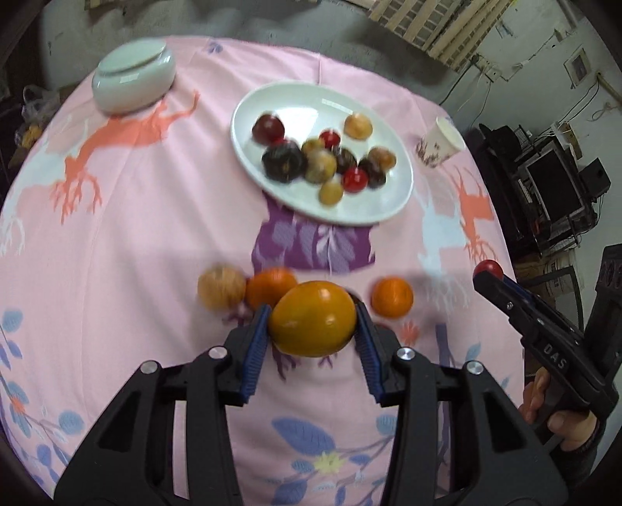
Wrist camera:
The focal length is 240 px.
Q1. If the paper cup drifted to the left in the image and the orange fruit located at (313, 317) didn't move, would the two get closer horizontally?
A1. yes

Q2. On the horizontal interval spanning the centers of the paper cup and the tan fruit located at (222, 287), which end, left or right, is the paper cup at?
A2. right

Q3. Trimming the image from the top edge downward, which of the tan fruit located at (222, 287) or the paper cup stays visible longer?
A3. the tan fruit

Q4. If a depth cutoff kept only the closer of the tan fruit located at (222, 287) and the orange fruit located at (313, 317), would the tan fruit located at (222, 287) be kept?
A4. no

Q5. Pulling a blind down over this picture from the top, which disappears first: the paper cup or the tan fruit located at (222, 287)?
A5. the paper cup

